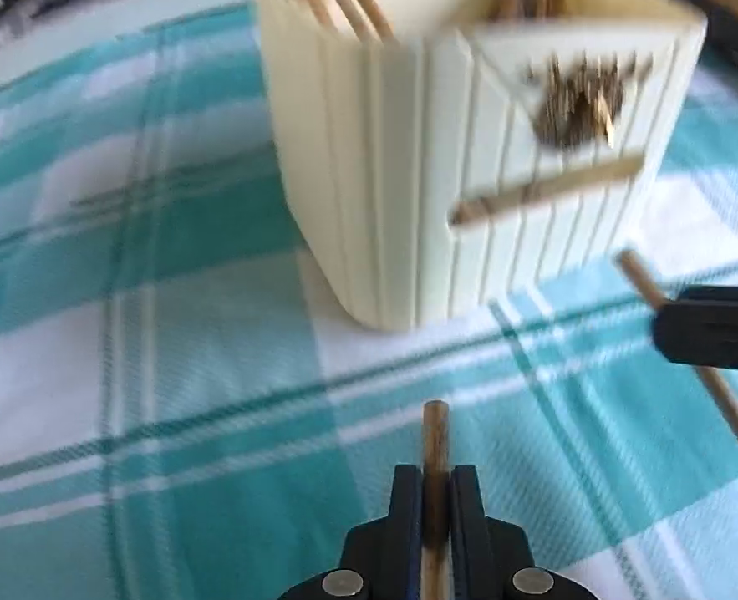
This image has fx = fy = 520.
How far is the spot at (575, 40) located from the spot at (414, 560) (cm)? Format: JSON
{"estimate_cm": 14.5}

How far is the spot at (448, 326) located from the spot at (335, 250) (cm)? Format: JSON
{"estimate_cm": 5.7}

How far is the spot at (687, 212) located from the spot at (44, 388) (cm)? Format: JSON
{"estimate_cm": 35.3}

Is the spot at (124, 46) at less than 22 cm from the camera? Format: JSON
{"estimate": false}

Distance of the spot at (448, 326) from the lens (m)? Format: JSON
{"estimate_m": 0.214}

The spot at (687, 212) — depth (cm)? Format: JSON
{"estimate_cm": 25.9}

